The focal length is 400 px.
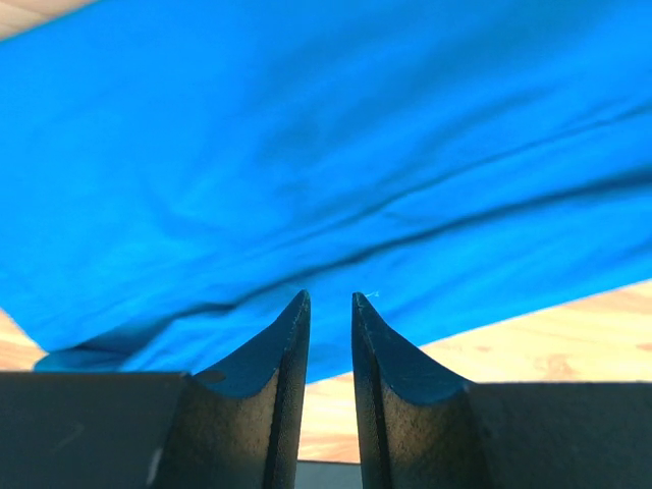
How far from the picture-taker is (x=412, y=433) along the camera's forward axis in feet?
0.162

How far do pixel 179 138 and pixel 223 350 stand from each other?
5.33 inches

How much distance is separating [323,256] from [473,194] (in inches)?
3.21

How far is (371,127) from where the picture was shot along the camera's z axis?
0.171 m

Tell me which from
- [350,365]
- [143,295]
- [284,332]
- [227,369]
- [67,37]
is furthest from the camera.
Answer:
[350,365]

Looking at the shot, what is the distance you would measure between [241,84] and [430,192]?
0.099 metres

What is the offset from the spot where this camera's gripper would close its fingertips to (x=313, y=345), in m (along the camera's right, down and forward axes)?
(-0.011, 0.042, 0.102)

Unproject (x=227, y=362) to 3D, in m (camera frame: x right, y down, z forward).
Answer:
(-0.022, 0.024, 0.083)

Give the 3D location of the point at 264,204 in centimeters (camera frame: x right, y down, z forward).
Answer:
(-3.2, -2.0, 18.8)

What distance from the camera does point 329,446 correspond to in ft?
1.108

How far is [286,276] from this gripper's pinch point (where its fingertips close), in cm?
6.9

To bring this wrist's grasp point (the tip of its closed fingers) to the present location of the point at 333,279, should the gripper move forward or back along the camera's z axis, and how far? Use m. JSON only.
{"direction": "forward", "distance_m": 0.069}

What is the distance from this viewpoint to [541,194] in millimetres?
200

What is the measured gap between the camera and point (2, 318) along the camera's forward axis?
215 millimetres

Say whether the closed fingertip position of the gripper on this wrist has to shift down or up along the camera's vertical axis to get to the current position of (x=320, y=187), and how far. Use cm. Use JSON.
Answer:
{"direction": "up", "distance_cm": 4.8}

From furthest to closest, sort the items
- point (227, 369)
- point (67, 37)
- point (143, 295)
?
1. point (143, 295)
2. point (67, 37)
3. point (227, 369)

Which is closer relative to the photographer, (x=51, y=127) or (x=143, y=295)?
(x=51, y=127)

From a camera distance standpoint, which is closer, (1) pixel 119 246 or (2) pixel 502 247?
(1) pixel 119 246

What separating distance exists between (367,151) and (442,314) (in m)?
0.120

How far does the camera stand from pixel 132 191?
0.578 ft

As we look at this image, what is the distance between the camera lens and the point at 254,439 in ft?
0.173

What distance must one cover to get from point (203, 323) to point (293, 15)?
163 mm

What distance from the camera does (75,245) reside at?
190mm

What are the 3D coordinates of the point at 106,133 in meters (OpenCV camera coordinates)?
(-0.092, -0.046, 0.160)

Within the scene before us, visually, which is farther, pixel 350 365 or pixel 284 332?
pixel 350 365

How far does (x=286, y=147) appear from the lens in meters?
0.173
